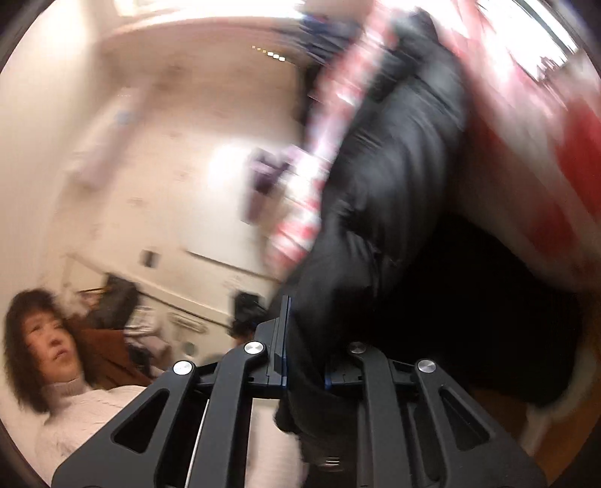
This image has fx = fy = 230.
- point (123, 123) depth from viewpoint: 130 centimeters
- depth of point (230, 281): 127 centimeters
- point (142, 326) distance to camera: 104 centimeters
- point (326, 64) z distance from camera: 108 centimeters
- distance from camera to point (226, 313): 124 centimeters
- spatial distance point (185, 306) to point (226, 313): 26 centimeters
- depth of point (298, 123): 145 centimeters
